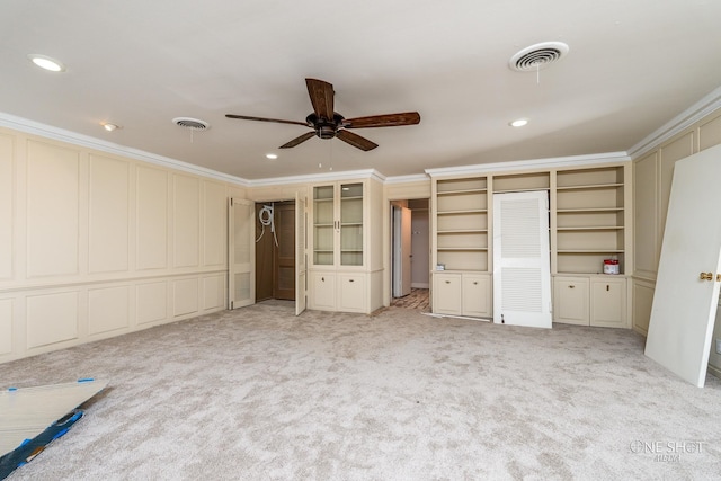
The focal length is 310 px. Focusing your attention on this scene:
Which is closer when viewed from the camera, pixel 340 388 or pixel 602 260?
pixel 340 388

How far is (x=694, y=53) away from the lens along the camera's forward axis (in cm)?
211

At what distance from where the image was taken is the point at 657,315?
10.6 ft

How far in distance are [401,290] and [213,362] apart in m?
4.68

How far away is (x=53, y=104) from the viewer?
2.85m

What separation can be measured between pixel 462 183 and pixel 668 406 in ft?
12.9

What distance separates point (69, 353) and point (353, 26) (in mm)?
4267

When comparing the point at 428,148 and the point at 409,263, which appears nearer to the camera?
the point at 428,148

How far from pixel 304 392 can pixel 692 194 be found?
13.1 feet

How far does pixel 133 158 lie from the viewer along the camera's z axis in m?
4.27

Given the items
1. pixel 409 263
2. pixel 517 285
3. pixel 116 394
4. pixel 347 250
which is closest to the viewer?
pixel 116 394

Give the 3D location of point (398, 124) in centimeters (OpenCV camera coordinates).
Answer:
(29, -91, 245)

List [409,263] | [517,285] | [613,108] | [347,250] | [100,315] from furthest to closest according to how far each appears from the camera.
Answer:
[409,263], [347,250], [517,285], [100,315], [613,108]

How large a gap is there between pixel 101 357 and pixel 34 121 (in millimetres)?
2550

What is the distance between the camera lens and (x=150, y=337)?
3967mm

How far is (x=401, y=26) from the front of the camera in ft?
6.02

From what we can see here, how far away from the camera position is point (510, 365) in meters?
3.05

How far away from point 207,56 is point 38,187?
2834 mm

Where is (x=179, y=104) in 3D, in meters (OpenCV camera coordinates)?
(-1.63, -1.23, 2.83)

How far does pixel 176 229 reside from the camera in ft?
15.9

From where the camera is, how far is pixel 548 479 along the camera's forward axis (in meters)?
1.56

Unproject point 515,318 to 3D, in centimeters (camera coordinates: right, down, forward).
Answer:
(230, 116, 466)
